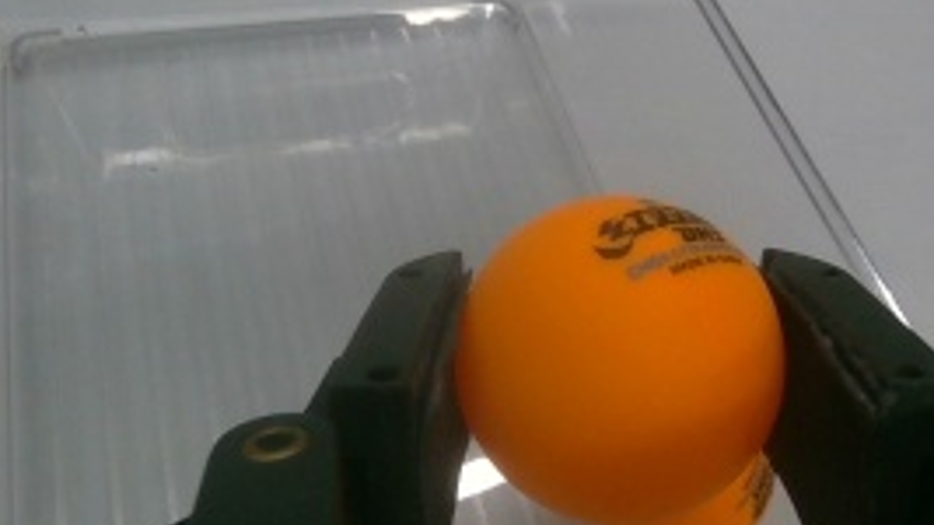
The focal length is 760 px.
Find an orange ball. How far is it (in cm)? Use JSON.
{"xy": [620, 372], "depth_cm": 7.2}
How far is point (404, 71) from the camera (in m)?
0.237
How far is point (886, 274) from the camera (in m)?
0.236
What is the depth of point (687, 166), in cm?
24.1
